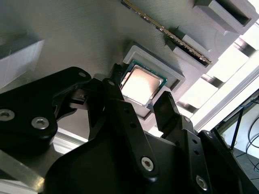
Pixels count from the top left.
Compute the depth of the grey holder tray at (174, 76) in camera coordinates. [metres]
I'd say 0.145 m.

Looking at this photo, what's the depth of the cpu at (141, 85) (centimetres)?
I'd say 14.7 cm.

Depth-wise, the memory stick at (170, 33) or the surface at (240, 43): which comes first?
That's the memory stick at (170, 33).

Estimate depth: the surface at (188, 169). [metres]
Depth: 0.071 m.

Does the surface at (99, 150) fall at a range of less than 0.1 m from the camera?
yes

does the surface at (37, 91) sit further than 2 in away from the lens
yes

